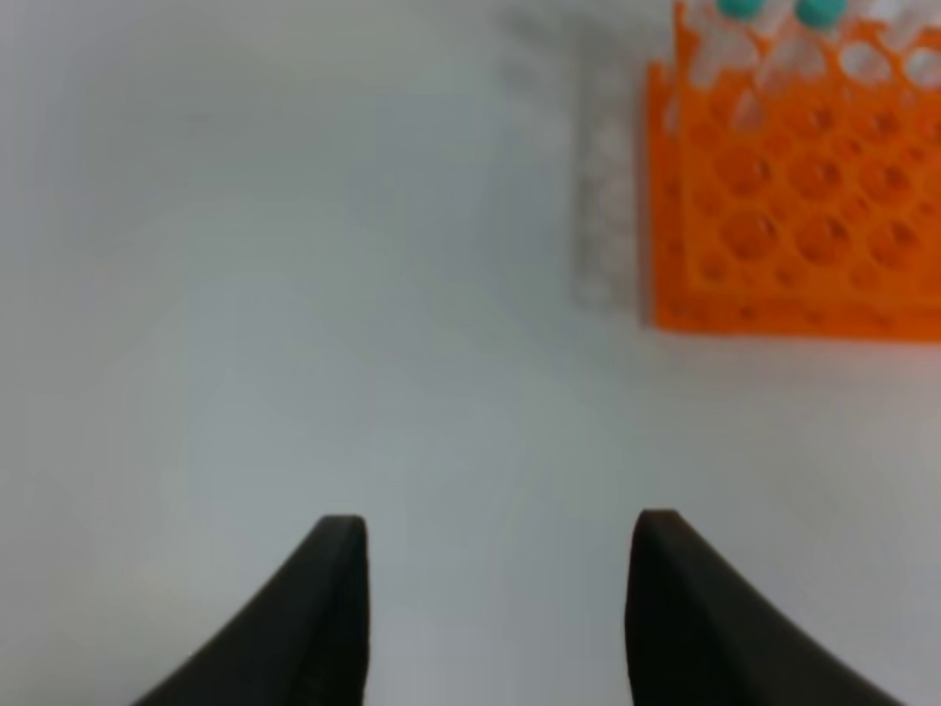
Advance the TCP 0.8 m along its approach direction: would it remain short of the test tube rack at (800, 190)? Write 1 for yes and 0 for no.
0

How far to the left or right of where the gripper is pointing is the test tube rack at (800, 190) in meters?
right 0.162 m

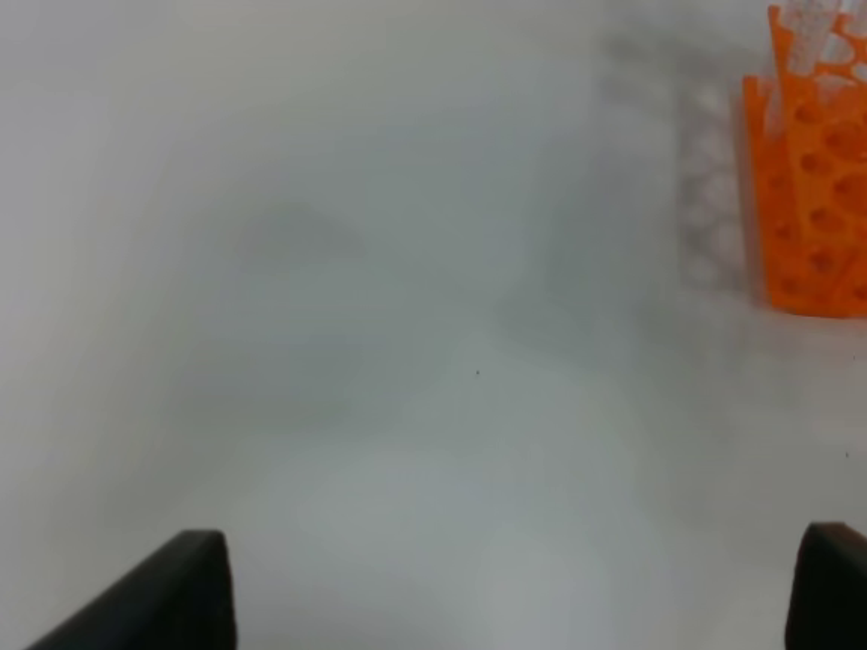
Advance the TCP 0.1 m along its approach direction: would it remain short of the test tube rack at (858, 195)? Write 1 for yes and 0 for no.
1

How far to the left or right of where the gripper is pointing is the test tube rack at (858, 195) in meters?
right 0.180 m

